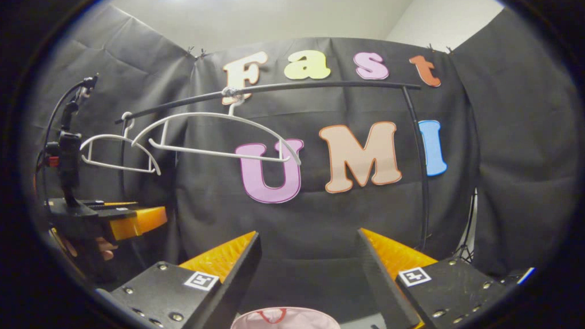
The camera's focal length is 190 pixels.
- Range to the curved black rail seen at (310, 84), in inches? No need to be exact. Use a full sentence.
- The curved black rail seen at (310, 84) is at a depth of 16 in.
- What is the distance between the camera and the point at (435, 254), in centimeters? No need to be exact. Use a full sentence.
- From the viewpoint of this photo, the point at (435, 254) is 61 cm away.
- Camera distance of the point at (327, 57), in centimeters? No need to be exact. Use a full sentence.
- Along the camera's viewing axis, the point at (327, 57) is 82 cm out.
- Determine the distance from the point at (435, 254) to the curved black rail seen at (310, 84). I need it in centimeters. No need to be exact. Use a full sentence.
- The point at (435, 254) and the curved black rail seen at (310, 84) sit about 104 cm from each other.
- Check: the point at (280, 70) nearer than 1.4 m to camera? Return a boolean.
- True
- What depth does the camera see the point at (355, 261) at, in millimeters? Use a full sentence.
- The z-distance from the camera to the point at (355, 261) is 670 mm.
